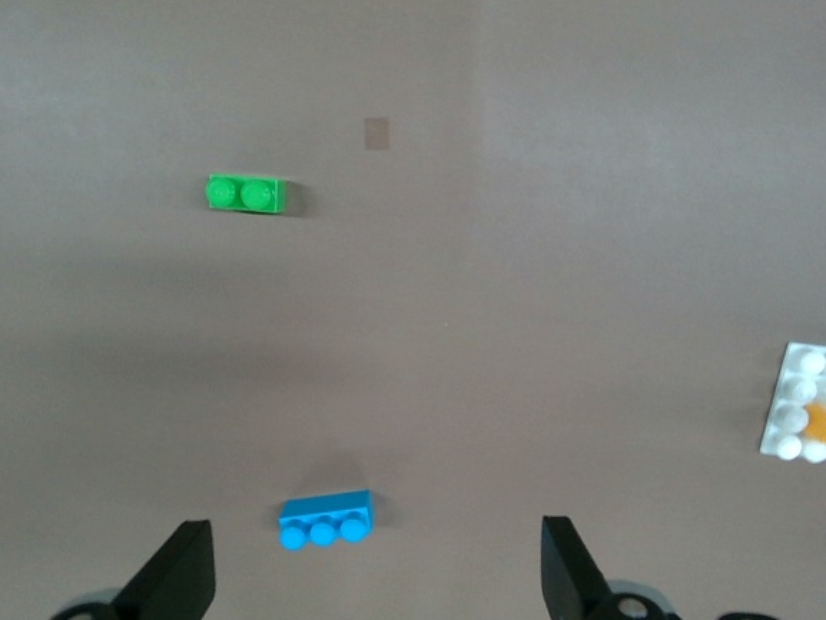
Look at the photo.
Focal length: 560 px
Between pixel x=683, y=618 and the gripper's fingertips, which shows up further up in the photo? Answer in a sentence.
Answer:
The gripper's fingertips are further up in the photo.
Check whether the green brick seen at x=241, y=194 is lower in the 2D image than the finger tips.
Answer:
No.
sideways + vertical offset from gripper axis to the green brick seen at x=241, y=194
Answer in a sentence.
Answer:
Move the gripper 6.0 inches to the left and 5.8 inches up.
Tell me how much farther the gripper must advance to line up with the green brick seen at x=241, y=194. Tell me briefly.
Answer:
14.2 inches along the approach axis.
